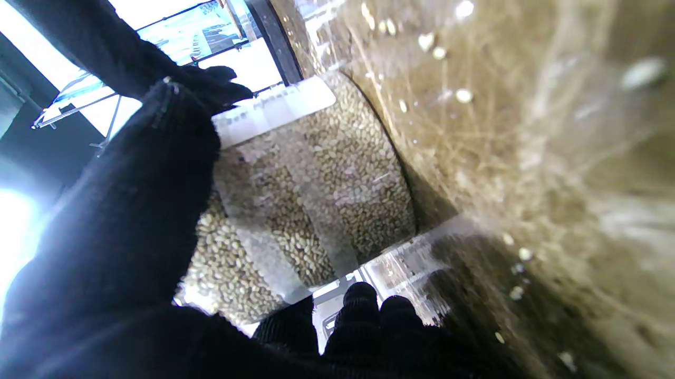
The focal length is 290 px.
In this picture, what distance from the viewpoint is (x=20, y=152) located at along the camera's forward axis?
2.516 metres

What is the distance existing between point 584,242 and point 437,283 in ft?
0.260

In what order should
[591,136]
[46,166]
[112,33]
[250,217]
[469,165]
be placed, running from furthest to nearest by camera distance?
[46,166] → [112,33] → [250,217] → [469,165] → [591,136]

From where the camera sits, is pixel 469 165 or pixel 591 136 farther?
pixel 469 165

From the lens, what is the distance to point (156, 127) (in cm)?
6.7

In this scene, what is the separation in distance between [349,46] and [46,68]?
15.284ft

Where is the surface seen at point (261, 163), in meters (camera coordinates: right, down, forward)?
(-0.025, -0.009, 0.090)

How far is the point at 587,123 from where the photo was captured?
0.111ft

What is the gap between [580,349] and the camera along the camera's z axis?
54mm

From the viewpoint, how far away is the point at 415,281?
0.148 m

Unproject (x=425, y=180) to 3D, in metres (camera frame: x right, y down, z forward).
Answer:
(0.025, -0.004, 0.085)

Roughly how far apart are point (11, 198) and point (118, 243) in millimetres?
3476

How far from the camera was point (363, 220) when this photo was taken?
0.095 meters

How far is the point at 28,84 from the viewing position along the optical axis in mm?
3034

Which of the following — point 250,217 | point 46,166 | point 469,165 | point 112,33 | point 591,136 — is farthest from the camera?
point 46,166

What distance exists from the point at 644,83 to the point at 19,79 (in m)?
4.704

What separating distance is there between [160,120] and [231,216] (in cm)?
3.3

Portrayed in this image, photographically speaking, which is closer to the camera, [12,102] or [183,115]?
[183,115]

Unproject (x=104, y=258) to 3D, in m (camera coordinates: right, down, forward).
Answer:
(-0.045, 0.012, 0.054)

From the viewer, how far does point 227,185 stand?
87mm

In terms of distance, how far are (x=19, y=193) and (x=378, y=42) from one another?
3.532 m

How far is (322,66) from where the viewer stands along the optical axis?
5.31 inches

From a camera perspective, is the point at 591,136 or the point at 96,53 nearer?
the point at 591,136
